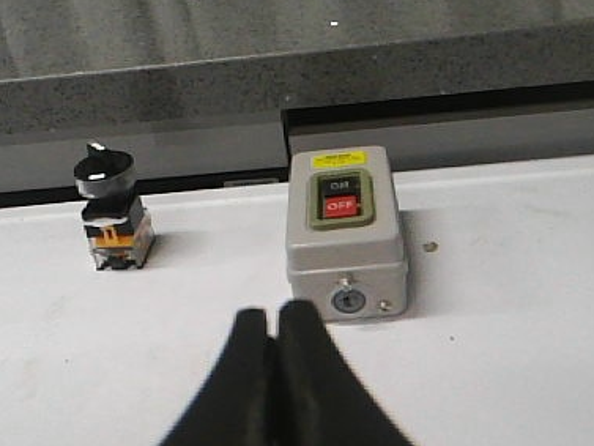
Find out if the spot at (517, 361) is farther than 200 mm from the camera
Yep
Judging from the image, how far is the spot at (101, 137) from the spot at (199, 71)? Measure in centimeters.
The estimated distance from the spot at (199, 71) to the spot at (101, 137) is 8.7 cm.
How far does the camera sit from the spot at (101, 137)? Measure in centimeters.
Seen from the camera, the spot at (101, 137) lies at a depth of 51.6 cm.
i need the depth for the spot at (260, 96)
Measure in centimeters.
Relative to the camera, the spot at (260, 96) sits at a depth of 48.8 cm.
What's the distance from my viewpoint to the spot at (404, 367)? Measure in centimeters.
The spot at (404, 367) sits 36.5 cm from the camera.
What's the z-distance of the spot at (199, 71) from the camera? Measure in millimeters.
Along the camera's viewing axis, the spot at (199, 71) is 481 mm out.
